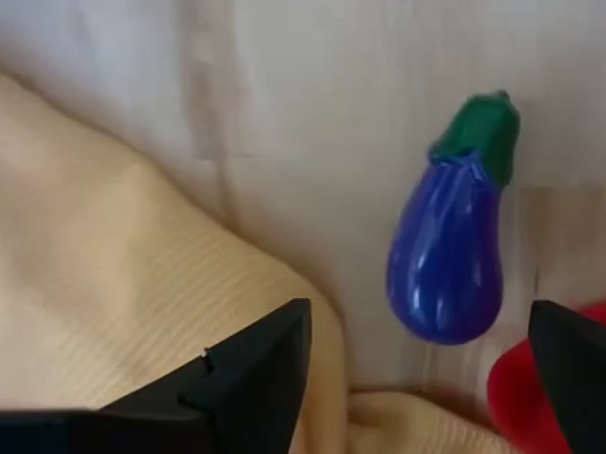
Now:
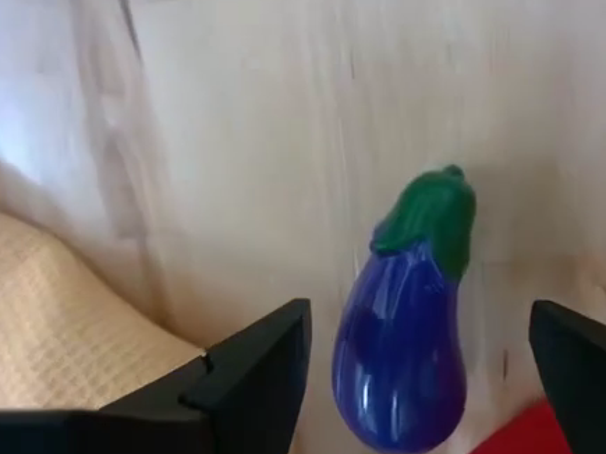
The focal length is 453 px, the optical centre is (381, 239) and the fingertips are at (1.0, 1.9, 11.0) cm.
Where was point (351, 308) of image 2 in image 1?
[409, 210]
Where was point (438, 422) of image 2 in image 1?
[476, 319]
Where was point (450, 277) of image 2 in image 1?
[495, 184]
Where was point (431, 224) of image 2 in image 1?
[480, 138]
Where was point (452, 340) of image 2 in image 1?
[492, 242]
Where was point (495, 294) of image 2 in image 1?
[533, 217]
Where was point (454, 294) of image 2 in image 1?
[497, 199]
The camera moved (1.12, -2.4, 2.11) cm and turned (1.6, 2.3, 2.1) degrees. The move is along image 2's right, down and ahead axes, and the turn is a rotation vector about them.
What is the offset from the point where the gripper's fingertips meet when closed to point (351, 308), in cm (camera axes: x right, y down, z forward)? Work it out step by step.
Match in image 1: (409, 210)
Lens distortion: small
Without the rotation = (409, 210) rotated by (-1.6, -2.3, -2.1) degrees = (390, 222)
Disparity in y = 222 - 308 = -86 px
Pixels from centre = 222 - 239 = -17 px
Depth = (focal length * move down - pixels from centre * move ahead) / disparity = (453 * (-2.4) - (-17) * 2.11) / (-86) = (-1087.2 - (-35.87)) / (-86) = -1051.33 / (-86) = 12.2 cm
Right of the camera = (x - centre x) * depth / focal length = (351 - 381) * 12.2 / 453 = -0.8 cm
Down from the camera = (y - centre y) * depth / focal length = (308 - 239) * 12.2 / 453 = 1.9 cm
From the fingertips = (right, down, depth) - fingertips = (-0.8, 1.9, 12.2) - (1.0, 1.9, 11.0) = (-1.8, 0.0, 1.2) cm
Would closing now pinch that exact spot? maybe
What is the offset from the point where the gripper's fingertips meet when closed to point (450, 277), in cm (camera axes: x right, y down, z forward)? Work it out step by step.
Match in image 1: (495, 184)
Lens distortion: small
Without the rotation = (495, 184) rotated by (-1.6, -2.3, -2.1) degrees = (474, 193)
Disparity in y = 193 - 277 = -84 px
Pixels from centre = 193 - 239 = -46 px
Depth = (focal length * move down - pixels from centre * move ahead) / disparity = (453 * (-2.4) - (-46) * 2.11) / (-84) = (-1087.2 - (-97.06)) / (-84) = -990.14 / (-84) = 11.8 cm
Right of the camera = (x - centre x) * depth / focal length = (450 - 381) * 11.8 / 453 = 1.8 cm
Down from the camera = (y - centre y) * depth / focal length = (277 - 239) * 11.8 / 453 = 1.0 cm
From the fingertips = (right, down, depth) - fingertips = (1.8, 1.0, 11.8) - (1.0, 1.9, 11.0) = (0.8, -0.9, 0.8) cm
Would closing now pinch that exact spot? maybe
